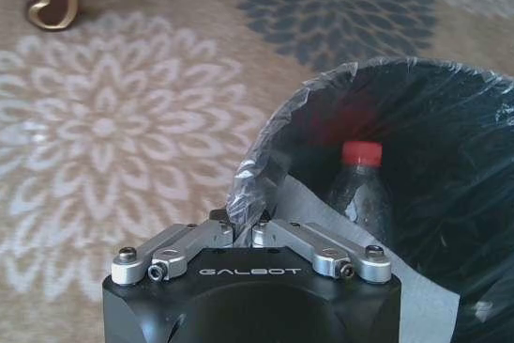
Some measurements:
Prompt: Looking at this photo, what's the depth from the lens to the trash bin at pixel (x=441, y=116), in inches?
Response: Estimated at 9.0in.

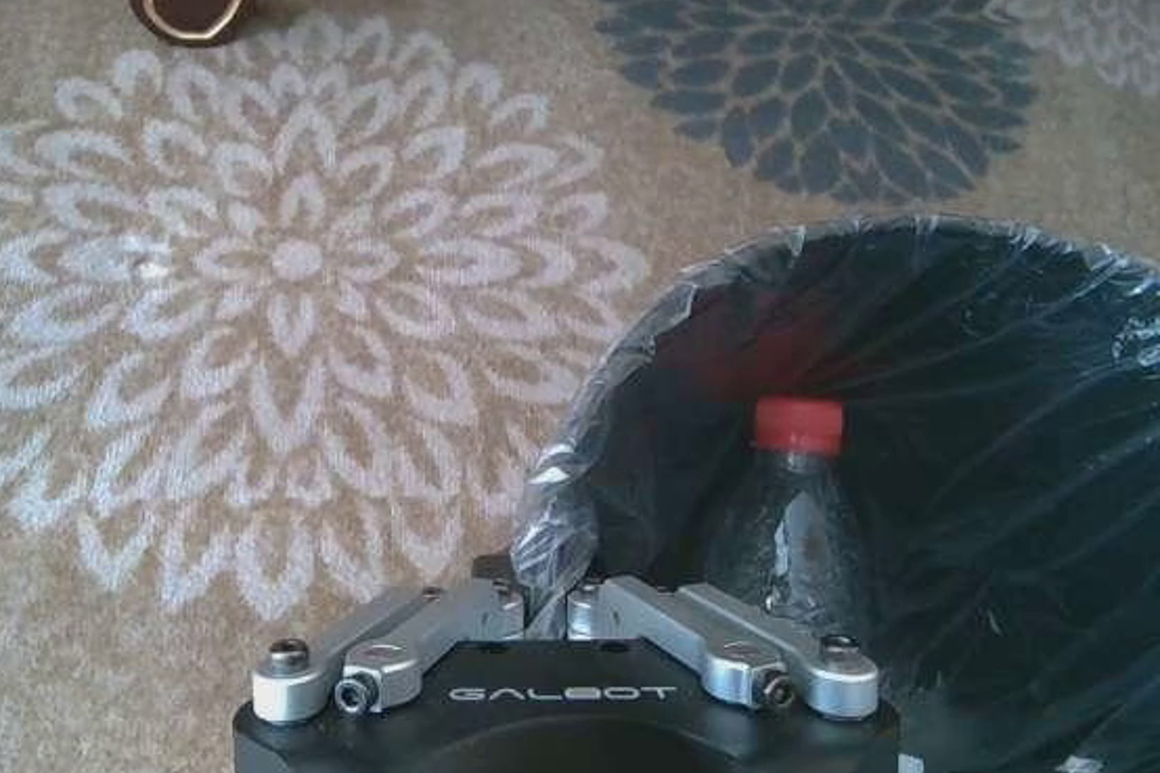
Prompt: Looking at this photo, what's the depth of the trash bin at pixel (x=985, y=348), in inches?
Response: Estimated at 9.0in.

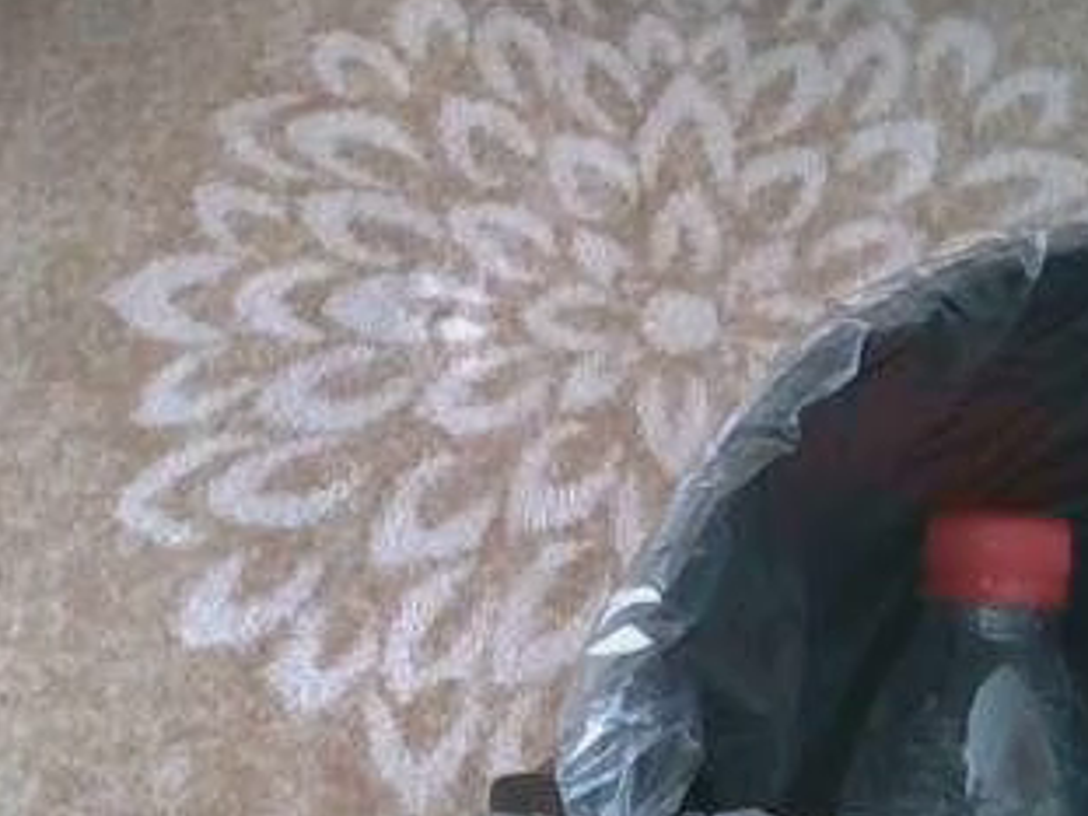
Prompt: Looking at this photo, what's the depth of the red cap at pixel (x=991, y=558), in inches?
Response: Estimated at 9.6in.

